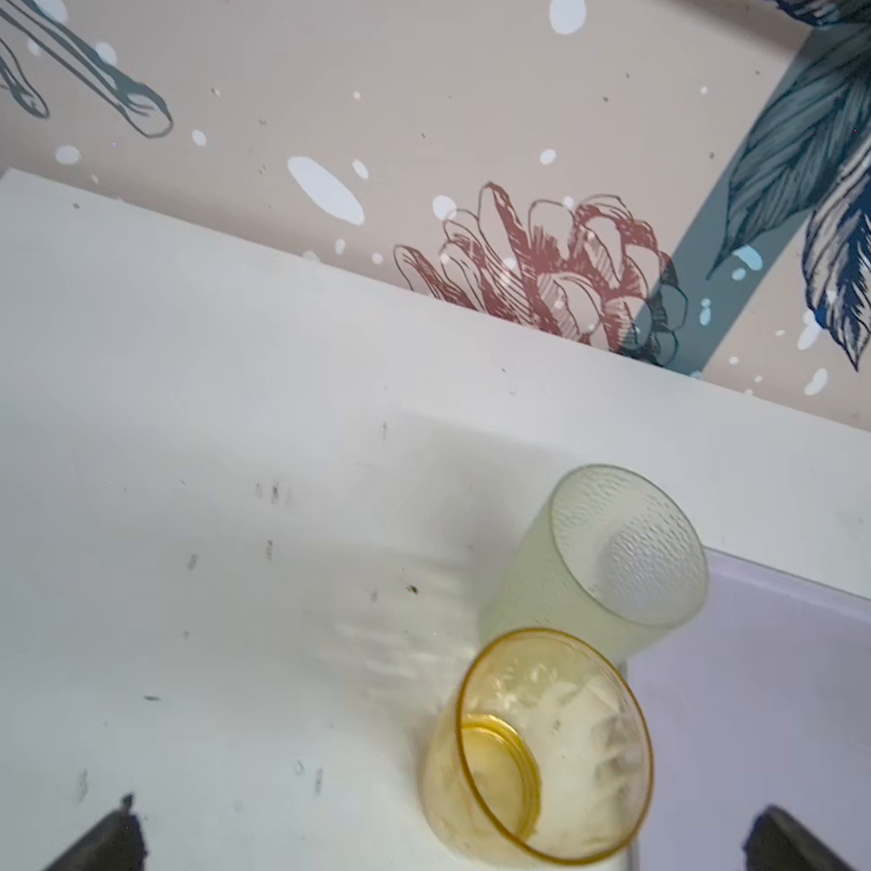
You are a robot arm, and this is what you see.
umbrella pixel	Not in the image.
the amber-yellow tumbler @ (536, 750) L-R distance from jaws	Right 5.1 cm.
